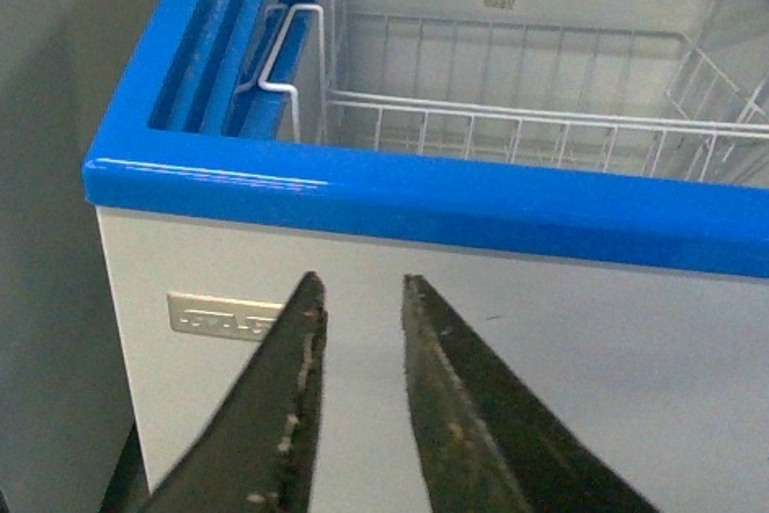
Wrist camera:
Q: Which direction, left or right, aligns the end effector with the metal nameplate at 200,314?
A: left
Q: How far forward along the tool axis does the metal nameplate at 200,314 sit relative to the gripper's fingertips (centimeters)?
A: 14.9
